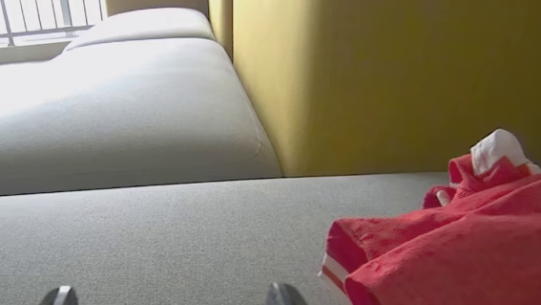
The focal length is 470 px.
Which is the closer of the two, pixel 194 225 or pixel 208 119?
pixel 194 225

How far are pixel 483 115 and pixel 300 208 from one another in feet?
1.059

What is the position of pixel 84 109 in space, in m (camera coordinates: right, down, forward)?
(-0.312, -0.078, 0.790)

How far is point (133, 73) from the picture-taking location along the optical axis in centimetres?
106.0

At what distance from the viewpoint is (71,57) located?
1319mm

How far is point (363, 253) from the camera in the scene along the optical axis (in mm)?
264

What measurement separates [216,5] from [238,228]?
1755mm

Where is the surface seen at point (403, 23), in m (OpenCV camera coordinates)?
(0.138, -0.134, 0.594)

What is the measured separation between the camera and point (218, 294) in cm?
28.3

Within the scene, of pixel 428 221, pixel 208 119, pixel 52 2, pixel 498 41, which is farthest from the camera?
pixel 52 2

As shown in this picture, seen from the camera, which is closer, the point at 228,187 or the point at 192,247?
the point at 192,247

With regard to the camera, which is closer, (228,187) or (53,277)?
(53,277)

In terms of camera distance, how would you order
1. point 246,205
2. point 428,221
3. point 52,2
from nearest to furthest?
1. point 428,221
2. point 246,205
3. point 52,2

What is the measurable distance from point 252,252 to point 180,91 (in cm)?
61.7

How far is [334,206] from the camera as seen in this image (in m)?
0.414

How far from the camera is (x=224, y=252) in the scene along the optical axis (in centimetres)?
32.9

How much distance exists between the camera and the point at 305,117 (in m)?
0.649

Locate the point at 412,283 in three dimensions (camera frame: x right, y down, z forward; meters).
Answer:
(0.065, 0.060, 0.226)

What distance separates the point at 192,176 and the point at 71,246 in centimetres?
32.8

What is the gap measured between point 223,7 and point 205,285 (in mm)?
1573

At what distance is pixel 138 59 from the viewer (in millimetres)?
1223

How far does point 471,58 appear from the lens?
1.994 feet

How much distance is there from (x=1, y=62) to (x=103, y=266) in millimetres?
3875
